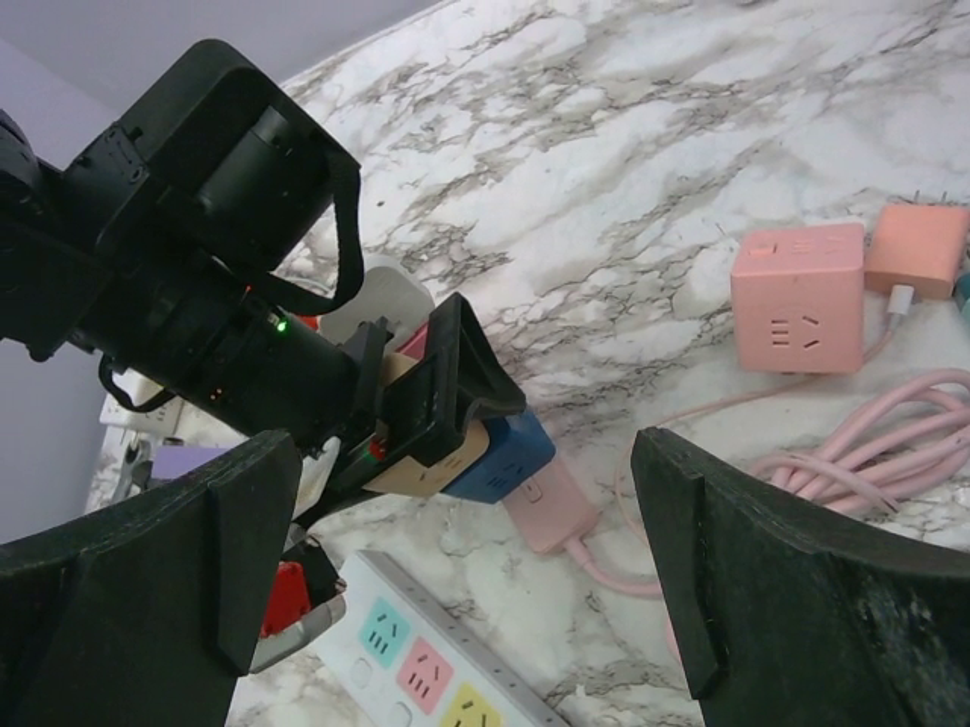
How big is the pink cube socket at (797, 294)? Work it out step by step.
True span: about 7.7 cm
Edges: (797, 229), (797, 371)
Span in the image = 371 - 229 = 142 px
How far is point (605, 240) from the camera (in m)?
0.44
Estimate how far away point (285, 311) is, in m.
0.26
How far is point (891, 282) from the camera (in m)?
0.32
